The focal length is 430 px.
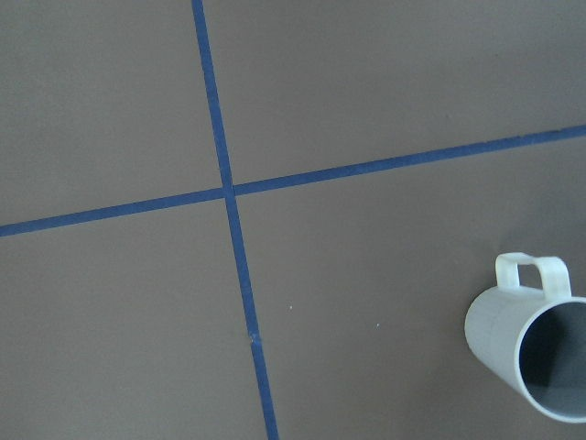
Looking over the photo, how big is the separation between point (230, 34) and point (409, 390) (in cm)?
35.7

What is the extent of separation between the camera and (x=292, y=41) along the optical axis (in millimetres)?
386

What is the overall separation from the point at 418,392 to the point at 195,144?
0.30 metres

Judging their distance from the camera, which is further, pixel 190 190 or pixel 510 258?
pixel 190 190

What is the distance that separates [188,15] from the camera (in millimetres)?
389

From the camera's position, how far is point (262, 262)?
382 millimetres

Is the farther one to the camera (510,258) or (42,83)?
(42,83)

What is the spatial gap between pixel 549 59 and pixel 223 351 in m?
0.39

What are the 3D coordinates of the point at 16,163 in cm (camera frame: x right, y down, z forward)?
(-25.4, -5.4, 38.9)

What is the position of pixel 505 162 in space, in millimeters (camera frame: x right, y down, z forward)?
(189, -53, 379)

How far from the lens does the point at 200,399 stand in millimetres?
380

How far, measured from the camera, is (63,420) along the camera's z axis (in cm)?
38.2

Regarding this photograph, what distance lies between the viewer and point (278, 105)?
0.39 meters

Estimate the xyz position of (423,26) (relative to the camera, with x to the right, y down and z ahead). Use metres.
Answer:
(0.117, -0.177, 0.384)

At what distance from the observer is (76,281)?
0.39m

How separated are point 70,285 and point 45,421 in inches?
4.89

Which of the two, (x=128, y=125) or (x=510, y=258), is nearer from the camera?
(x=510, y=258)

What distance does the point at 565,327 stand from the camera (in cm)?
34.8

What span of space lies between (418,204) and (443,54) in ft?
0.45

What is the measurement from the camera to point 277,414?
0.38 meters

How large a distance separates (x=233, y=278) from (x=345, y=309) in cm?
10.4
